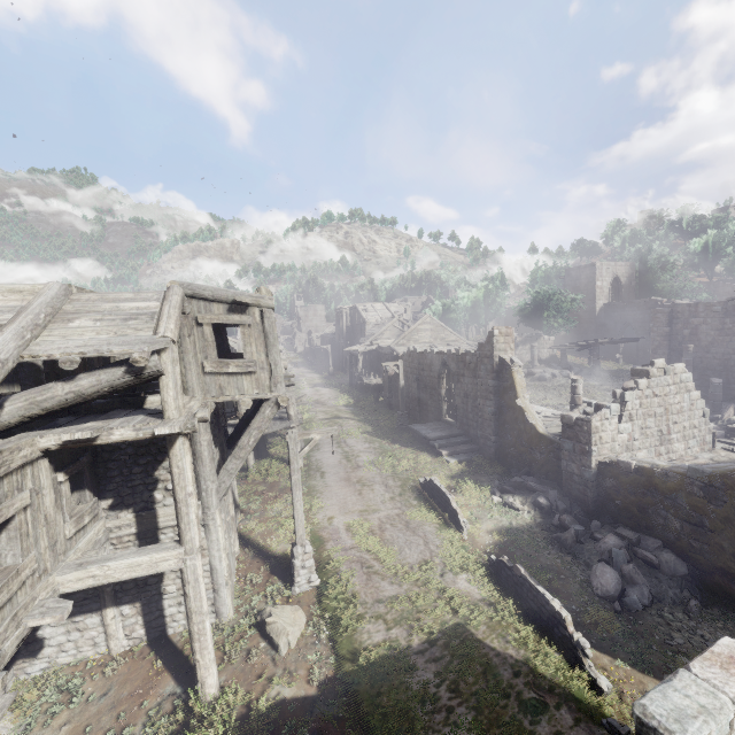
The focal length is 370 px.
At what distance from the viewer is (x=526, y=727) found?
7324 mm

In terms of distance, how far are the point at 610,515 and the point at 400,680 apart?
9.56 metres

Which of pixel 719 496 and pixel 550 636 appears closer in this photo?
pixel 550 636

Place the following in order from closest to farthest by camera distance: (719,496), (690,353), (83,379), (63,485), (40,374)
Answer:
1. (83,379)
2. (63,485)
3. (719,496)
4. (40,374)
5. (690,353)

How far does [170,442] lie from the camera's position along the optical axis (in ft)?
24.8

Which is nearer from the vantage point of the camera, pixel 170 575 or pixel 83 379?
pixel 83 379

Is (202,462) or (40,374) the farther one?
(40,374)

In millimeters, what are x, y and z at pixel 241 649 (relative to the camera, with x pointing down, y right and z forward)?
(7150, -3189, 9320)

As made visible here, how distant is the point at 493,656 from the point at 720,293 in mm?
75289

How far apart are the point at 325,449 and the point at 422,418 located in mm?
8511

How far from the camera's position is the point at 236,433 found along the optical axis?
1314 cm

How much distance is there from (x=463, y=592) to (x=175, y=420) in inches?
357

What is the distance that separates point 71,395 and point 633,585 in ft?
48.6

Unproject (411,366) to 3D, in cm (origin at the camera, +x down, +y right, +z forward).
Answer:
(-4, 336, 2792)

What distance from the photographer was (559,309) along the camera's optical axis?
123ft

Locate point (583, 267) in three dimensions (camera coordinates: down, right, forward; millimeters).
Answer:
(-11390, 24538, 41656)

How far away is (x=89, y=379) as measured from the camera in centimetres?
696

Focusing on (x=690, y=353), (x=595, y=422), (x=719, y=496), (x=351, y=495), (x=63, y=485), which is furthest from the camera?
(x=690, y=353)

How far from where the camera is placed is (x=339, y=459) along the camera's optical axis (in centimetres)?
1983

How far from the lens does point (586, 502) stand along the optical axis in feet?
45.1

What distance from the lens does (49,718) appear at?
8141 millimetres

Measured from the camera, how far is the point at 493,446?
741 inches

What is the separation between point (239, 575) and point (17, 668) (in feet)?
17.3
